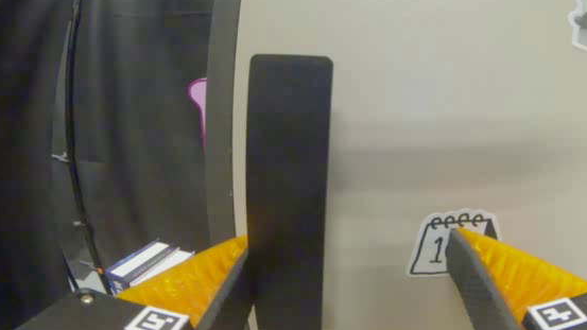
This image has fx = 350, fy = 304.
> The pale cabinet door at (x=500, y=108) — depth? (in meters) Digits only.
0.124
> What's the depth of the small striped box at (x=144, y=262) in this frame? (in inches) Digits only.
20.8
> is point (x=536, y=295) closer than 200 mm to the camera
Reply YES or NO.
YES
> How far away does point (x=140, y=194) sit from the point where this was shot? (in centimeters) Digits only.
72.2
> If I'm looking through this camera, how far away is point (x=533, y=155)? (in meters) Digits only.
0.125
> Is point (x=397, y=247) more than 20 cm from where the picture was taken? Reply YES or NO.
NO
